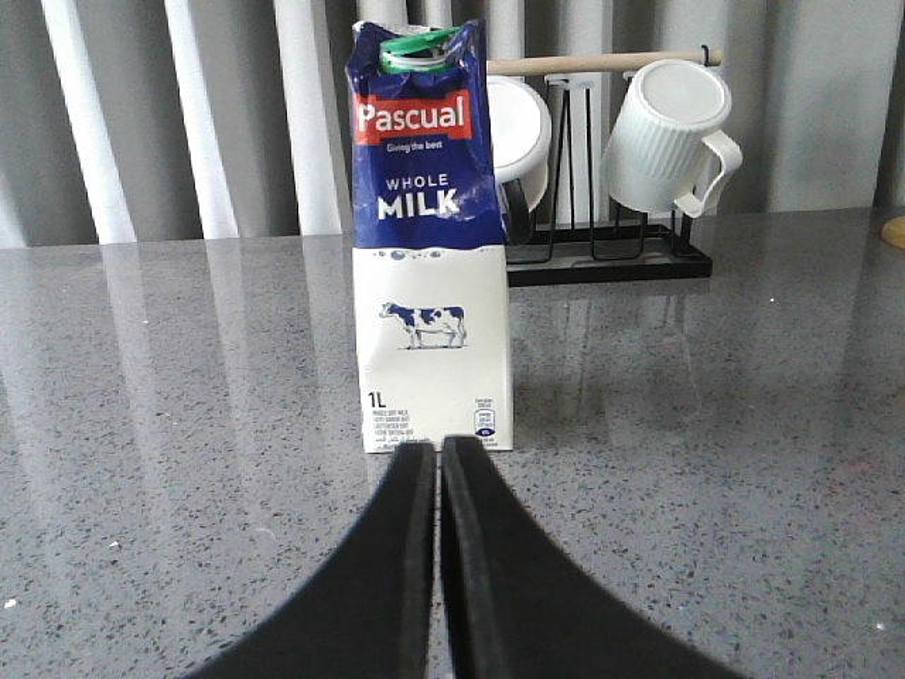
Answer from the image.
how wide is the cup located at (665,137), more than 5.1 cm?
yep
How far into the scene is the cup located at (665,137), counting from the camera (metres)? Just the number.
0.52
